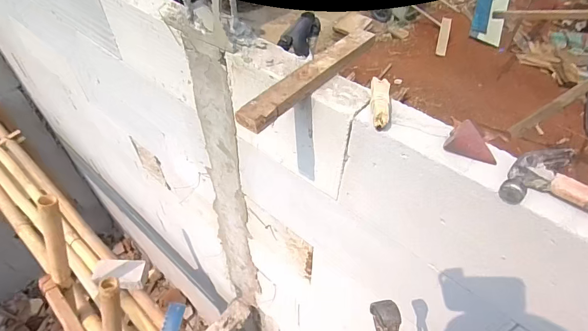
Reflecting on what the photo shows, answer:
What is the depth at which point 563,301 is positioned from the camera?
0.426 metres

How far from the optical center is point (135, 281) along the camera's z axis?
59.02 inches

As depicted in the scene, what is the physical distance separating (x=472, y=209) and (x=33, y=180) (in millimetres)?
2210

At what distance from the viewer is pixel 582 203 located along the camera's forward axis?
0.376m

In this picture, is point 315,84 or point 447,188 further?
point 315,84

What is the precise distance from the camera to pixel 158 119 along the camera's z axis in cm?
104.3

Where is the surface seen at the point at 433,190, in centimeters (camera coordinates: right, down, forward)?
(18.5, 3.4, 46.8)

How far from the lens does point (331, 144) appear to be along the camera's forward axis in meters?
0.558

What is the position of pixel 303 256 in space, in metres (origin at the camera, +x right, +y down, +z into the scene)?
(0.023, 0.225, 0.873)

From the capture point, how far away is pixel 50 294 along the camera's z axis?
1231mm

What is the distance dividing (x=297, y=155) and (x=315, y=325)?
776 millimetres

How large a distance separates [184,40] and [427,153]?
19.68 inches

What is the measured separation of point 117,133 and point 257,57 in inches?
44.70

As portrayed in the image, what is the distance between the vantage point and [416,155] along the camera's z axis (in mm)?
455

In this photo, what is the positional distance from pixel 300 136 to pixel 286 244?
374 millimetres

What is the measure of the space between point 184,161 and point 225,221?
23.1cm

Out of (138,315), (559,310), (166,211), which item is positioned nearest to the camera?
(559,310)

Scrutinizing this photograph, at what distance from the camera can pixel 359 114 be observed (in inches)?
19.66

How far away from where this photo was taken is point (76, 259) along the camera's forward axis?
1631mm

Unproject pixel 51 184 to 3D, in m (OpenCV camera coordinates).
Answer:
(-1.316, 0.104, 1.919)

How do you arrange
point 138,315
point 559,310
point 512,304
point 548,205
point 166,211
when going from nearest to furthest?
point 548,205, point 559,310, point 512,304, point 138,315, point 166,211

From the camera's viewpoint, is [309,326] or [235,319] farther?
[235,319]

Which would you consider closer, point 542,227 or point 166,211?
point 542,227
